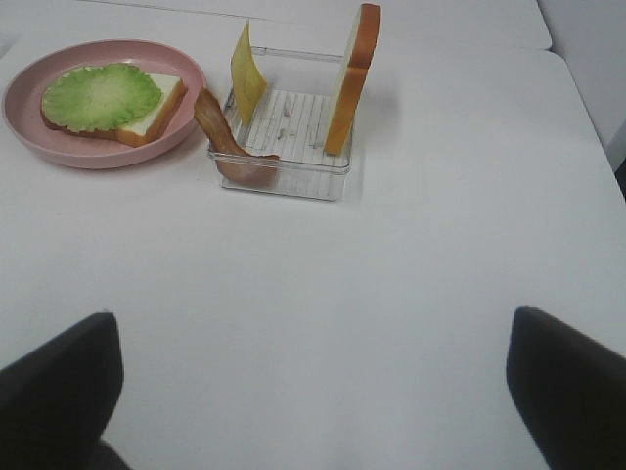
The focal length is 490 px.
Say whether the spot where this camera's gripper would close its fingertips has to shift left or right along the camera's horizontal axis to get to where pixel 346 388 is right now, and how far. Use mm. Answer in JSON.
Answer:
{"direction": "right", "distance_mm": 25}

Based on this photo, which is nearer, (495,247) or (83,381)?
(83,381)

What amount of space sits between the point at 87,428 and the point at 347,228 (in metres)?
0.364

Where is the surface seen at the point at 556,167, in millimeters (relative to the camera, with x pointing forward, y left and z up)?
(525, -259, 52)

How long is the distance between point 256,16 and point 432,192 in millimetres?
393

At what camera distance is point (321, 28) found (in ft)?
2.268

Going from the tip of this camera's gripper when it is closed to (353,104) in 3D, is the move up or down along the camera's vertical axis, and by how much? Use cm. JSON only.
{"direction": "up", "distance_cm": 13.7}

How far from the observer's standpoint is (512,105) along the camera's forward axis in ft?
1.949

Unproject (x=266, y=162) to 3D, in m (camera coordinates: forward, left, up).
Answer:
(0.445, 0.042, 0.050)

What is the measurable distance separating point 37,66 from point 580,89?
64.4 centimetres

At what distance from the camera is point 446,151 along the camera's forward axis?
535mm

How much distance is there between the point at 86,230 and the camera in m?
0.441

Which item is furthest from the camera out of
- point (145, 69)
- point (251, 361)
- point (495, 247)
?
point (145, 69)

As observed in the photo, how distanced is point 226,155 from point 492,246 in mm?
258

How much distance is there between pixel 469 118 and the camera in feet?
1.882

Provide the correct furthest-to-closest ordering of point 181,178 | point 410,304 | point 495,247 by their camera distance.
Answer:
point 181,178 > point 495,247 > point 410,304

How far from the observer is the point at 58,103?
20.01 inches

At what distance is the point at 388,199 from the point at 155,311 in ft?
0.789

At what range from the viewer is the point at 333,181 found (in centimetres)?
46.0

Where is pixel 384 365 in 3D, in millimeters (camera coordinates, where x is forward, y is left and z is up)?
(371, -55, -112)

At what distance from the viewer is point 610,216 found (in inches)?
18.99

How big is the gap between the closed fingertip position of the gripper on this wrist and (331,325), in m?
0.276

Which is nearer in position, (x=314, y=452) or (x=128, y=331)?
(x=314, y=452)

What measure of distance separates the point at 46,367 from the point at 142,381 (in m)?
0.290

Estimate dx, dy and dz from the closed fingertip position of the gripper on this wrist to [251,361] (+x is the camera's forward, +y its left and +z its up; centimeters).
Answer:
(24.8, 4.6, -7.7)

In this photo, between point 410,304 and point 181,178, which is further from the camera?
point 181,178

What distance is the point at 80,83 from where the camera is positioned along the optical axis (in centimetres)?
53.0
